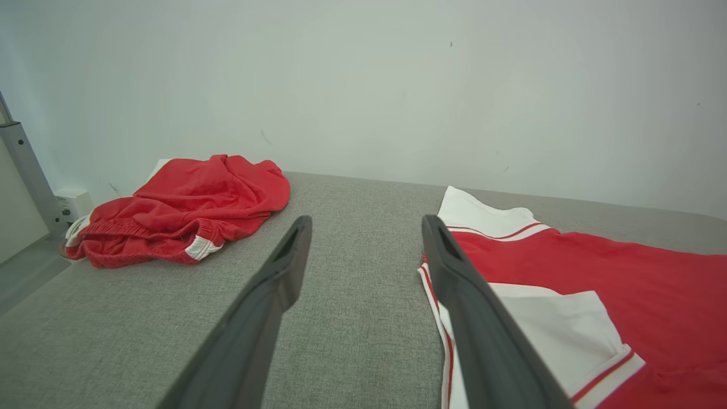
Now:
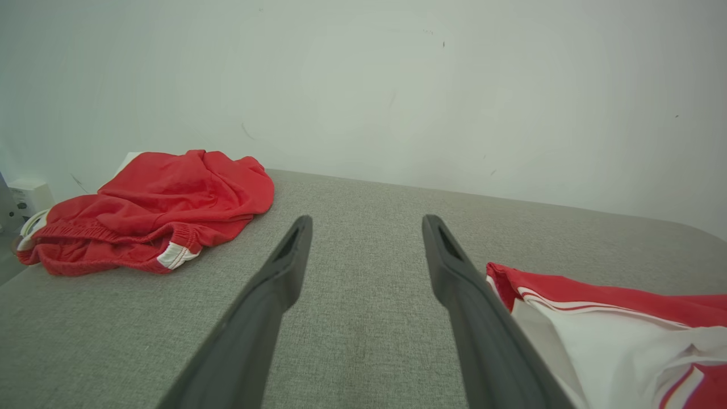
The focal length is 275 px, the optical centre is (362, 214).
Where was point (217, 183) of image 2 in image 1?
[238, 184]
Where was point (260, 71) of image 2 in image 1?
[277, 80]
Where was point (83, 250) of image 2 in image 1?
[121, 245]
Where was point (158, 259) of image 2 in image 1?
[186, 251]
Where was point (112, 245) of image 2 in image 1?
[147, 241]
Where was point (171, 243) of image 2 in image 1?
[197, 236]
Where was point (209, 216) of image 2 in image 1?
[230, 213]
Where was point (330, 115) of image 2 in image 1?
[343, 118]
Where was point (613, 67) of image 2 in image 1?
[628, 57]
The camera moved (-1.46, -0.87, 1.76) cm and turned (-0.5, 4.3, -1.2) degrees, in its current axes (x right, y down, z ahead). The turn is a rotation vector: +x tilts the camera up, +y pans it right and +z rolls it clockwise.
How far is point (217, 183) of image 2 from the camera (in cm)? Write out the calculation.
Same point in image 1: (238, 184)
Lens distortion: small
Without the rotation = (238, 184) rotated by (0.5, -4.3, 1.2) degrees = (213, 177)
Disparity in y = 177 - 183 = -6 px, too small to triangulate
Estimated depth ~ 30.5 cm
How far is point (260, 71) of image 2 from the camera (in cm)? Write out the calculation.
Same point in image 1: (277, 80)
Lens distortion: small
Without the rotation = (277, 80) rotated by (0.5, -4.3, 1.2) degrees = (256, 71)
Disparity in x = 256 - 260 = -4 px, too small to triangulate
Estimated depth ~ 54.7 cm
